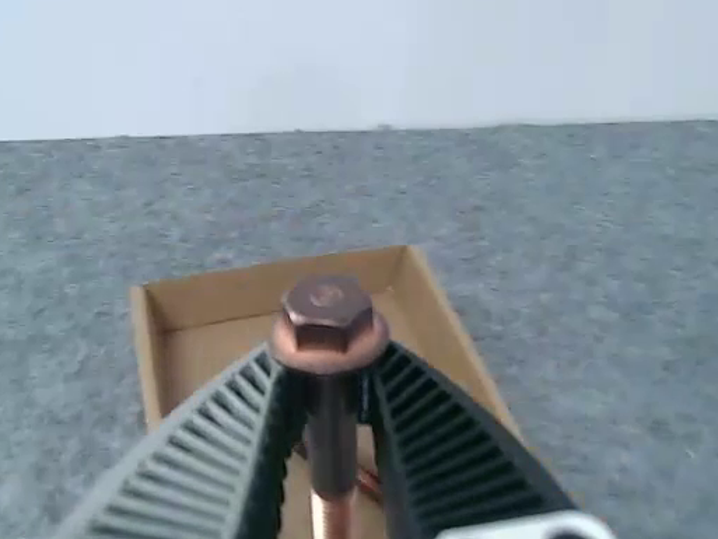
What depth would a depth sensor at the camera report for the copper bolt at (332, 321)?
Approximately 10.1 cm
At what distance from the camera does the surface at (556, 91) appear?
Approximately 50.0 cm
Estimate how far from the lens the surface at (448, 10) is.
Approximately 42.5 cm
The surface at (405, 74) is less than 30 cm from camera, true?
No
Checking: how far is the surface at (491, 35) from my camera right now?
Approximately 44.8 cm
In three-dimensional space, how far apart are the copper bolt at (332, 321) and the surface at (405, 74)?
Approximately 38.3 cm
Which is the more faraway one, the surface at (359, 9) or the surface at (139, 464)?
The surface at (359, 9)
